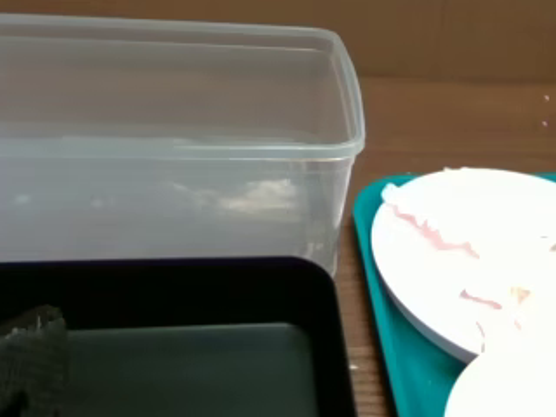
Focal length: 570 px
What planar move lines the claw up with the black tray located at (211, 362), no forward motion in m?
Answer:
left 0.066 m, down 0.154 m
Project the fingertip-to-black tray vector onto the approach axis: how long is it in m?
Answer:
0.135 m
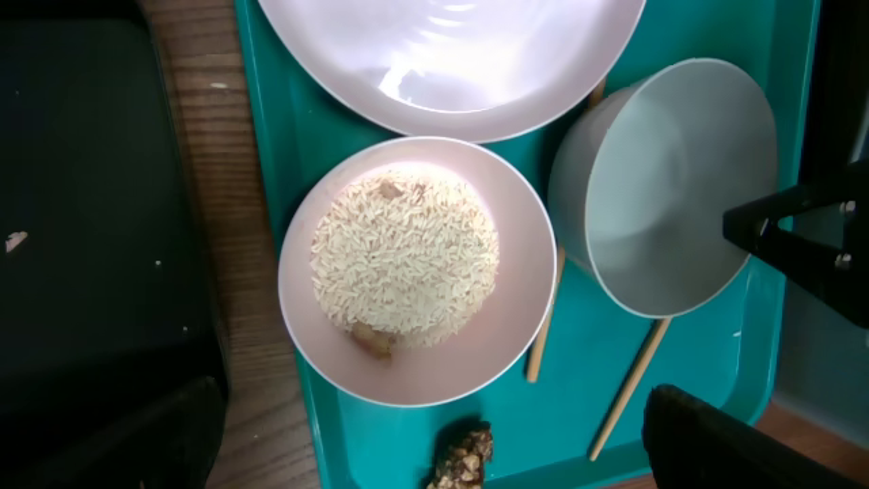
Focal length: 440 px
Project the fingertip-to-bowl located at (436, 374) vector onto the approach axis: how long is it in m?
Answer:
0.094 m
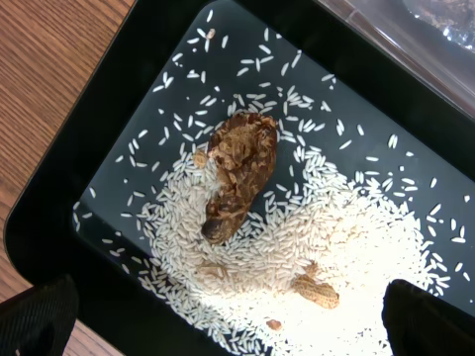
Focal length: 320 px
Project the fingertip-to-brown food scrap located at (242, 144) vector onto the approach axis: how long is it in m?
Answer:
0.076 m
